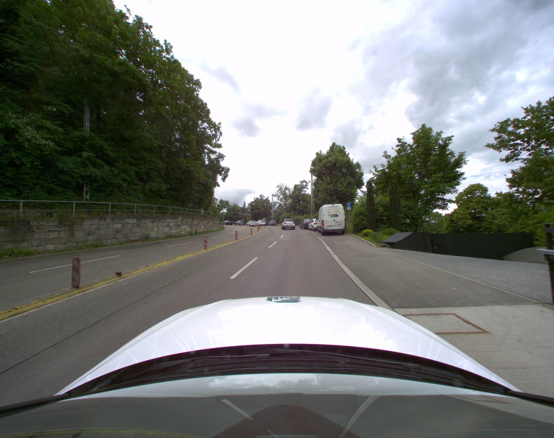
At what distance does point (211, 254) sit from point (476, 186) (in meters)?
38.2

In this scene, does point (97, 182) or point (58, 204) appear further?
point (97, 182)

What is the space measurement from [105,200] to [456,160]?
2494cm

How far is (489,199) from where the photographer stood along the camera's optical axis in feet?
99.5

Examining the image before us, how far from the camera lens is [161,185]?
61.2ft

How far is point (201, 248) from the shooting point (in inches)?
450

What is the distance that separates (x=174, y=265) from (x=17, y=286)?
131 inches

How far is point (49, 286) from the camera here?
4.78 metres

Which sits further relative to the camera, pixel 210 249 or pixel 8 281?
pixel 210 249

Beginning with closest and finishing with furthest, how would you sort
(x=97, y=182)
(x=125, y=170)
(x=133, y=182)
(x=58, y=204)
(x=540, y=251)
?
1. (x=540, y=251)
2. (x=58, y=204)
3. (x=97, y=182)
4. (x=125, y=170)
5. (x=133, y=182)

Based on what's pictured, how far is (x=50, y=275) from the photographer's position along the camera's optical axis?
5.84m

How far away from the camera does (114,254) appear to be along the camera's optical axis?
9.61m

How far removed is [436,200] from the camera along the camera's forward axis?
16.9 meters

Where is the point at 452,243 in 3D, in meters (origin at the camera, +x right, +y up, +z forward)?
(12.42, -1.82, 14.99)

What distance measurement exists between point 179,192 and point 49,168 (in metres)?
11.0

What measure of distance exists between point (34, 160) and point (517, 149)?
34.2 m

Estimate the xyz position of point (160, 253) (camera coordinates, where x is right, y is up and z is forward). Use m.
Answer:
(-5.75, -1.67, 9.88)

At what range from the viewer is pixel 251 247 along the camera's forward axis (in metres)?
11.1

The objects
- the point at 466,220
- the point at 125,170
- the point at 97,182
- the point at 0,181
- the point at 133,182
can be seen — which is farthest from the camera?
the point at 466,220

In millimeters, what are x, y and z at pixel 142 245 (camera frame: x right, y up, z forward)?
(-9100, -1814, 13671)

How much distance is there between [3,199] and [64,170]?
2998 millimetres

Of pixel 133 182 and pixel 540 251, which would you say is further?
pixel 133 182

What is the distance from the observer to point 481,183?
30000mm
